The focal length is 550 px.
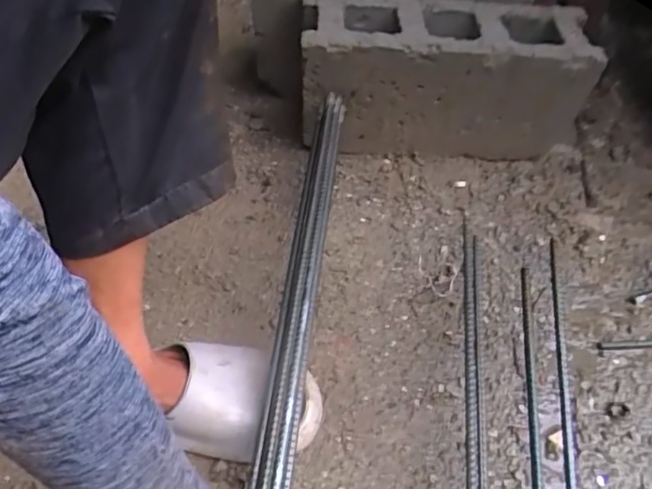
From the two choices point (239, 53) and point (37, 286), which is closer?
point (37, 286)

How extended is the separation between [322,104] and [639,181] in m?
0.481

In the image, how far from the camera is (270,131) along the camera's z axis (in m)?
0.853

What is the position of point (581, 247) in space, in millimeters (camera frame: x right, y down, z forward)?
(341, 4, 739)

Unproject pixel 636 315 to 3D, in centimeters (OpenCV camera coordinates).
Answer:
(38.8, 8.9, 69.3)

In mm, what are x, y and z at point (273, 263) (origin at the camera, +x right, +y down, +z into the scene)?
(-70, 25, 730)

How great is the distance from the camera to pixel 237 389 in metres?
0.566

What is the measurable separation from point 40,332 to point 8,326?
0.014m

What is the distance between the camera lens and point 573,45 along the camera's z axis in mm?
679

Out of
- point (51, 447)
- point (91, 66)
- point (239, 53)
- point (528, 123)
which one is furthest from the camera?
point (239, 53)

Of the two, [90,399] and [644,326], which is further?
[644,326]

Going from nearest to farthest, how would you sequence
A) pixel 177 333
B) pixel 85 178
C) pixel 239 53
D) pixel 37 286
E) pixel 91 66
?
pixel 37 286, pixel 91 66, pixel 85 178, pixel 177 333, pixel 239 53

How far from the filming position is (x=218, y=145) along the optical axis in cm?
43.0

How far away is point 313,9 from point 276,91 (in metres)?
0.159

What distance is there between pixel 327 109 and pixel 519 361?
394 millimetres

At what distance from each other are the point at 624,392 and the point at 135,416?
1.816 ft

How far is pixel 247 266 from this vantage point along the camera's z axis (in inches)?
28.62

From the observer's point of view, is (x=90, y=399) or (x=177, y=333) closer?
(x=90, y=399)

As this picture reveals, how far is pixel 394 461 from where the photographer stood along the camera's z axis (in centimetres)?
59.2

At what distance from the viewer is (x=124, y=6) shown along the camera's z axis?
318 millimetres

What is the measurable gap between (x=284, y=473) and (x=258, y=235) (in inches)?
13.45

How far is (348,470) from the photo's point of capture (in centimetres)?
58.3

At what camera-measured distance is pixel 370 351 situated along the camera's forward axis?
65.8 cm
